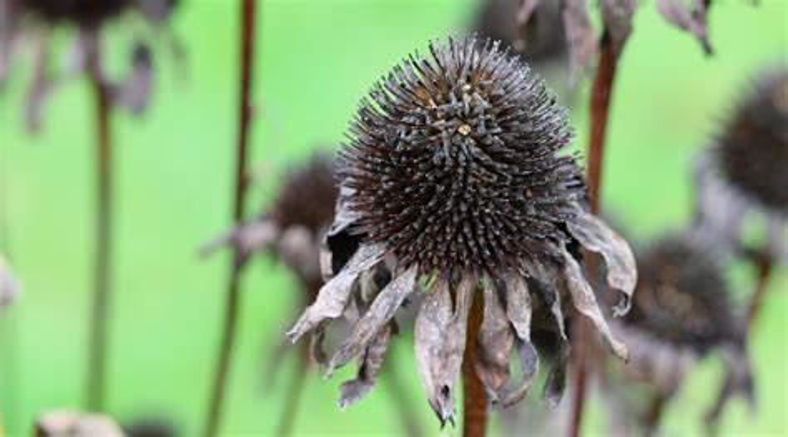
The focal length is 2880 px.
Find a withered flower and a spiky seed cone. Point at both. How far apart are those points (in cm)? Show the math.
Withered flower: at (461, 225), depth ≈ 36.9 cm
Spiky seed cone: at (461, 163), depth ≈ 36.2 cm
Offset across the image ≈ 0.8 cm
Depth offset = 36.9 - 36.2 = 0.7 cm
Straight-line distance = sqrt(offset across the image^2 + depth offset^2) = sqrt(0.8^2 + 0.7^2) = 1.1 cm
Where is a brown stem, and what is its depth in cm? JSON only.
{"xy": [100, 236], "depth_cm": 55.3}
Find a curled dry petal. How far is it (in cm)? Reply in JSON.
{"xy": [443, 343], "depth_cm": 36.1}
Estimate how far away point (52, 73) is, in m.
0.566
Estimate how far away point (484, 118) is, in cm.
36.2
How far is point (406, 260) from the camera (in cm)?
37.1
